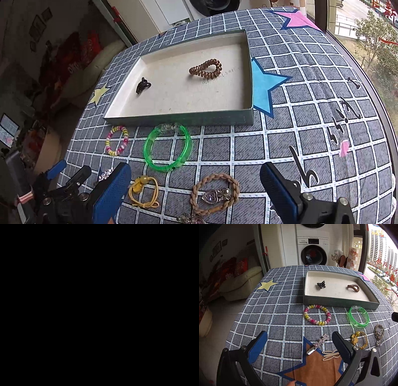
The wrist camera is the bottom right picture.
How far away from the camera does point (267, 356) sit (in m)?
0.133

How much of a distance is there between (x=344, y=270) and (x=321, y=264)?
0.858 m

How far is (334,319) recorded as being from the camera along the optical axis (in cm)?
18.4

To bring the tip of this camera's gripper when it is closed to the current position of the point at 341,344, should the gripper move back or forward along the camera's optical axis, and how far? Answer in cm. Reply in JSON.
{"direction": "back", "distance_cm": 5.5}

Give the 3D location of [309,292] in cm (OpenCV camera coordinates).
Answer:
(3.5, -5.7, 26.3)

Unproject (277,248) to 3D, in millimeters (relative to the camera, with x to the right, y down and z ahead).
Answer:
(-327, -908, 854)

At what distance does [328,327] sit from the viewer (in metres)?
0.170

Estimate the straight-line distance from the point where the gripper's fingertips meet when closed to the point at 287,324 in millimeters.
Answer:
64

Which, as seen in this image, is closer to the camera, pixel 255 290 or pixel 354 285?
pixel 354 285

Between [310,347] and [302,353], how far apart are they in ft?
0.066

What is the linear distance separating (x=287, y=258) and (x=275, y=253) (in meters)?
0.419

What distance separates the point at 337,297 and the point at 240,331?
0.333m

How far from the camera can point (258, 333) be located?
0.172 metres

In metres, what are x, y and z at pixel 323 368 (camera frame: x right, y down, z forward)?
(0.046, 0.114, 0.111)

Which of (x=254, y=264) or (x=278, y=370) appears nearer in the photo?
(x=278, y=370)

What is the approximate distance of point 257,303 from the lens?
0.826ft

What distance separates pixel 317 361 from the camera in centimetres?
12.2

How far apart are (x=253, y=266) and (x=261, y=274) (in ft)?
0.947

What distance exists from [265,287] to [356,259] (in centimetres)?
126.0

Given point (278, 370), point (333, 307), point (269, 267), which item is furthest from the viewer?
point (269, 267)

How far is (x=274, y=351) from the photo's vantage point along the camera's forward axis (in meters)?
0.140

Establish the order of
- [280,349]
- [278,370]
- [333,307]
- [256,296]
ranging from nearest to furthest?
[278,370]
[280,349]
[333,307]
[256,296]

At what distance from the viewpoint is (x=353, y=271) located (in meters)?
0.445

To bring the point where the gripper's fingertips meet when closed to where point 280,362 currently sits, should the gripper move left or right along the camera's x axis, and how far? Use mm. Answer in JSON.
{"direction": "left", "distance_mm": 37}

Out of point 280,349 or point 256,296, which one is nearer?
point 280,349

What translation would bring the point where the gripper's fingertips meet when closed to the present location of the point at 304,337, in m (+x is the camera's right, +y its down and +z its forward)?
(0.011, 0.028, 0.030)

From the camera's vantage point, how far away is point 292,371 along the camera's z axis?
0.112 m
